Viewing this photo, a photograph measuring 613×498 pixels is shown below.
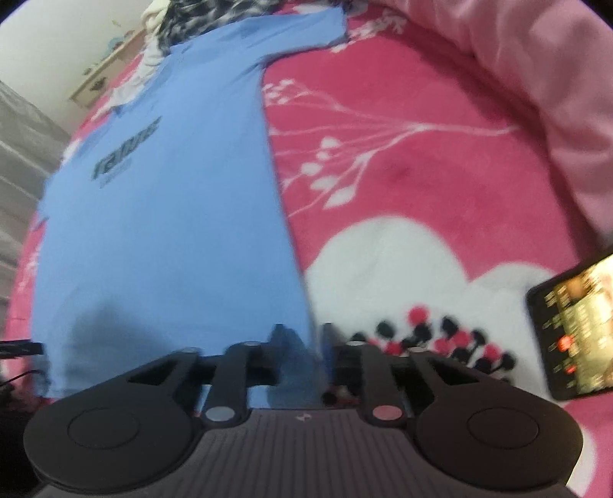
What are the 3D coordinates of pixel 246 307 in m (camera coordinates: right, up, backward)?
(-0.039, -0.030, -0.186)

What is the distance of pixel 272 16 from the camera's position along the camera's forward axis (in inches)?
13.44

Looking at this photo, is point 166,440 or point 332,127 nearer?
point 166,440

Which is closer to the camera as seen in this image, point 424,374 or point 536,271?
point 424,374

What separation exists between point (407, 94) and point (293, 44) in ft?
0.634

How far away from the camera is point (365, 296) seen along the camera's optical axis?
16.2 cm

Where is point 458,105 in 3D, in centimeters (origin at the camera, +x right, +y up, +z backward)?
(12.3, 12.5, -17.9)

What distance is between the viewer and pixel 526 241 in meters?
0.135

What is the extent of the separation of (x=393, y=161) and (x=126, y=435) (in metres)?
0.201

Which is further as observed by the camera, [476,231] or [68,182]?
[68,182]

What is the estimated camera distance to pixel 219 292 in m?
0.197

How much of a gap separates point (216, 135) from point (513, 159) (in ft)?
0.872

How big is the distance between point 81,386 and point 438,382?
34.1 centimetres

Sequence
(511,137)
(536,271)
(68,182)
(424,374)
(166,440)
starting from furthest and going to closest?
(68,182) > (511,137) > (536,271) > (424,374) > (166,440)

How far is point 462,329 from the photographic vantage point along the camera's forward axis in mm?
135

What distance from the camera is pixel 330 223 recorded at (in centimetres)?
18.6

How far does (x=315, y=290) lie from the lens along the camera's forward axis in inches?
6.84

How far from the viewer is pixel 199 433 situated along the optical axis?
0.164 ft

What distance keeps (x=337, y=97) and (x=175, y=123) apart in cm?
21.8

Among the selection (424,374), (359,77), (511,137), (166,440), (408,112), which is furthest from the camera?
(359,77)

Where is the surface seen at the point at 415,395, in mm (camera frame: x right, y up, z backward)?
(32, -39, -72)

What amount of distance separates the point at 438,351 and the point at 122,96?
29.76 inches

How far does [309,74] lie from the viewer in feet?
0.831
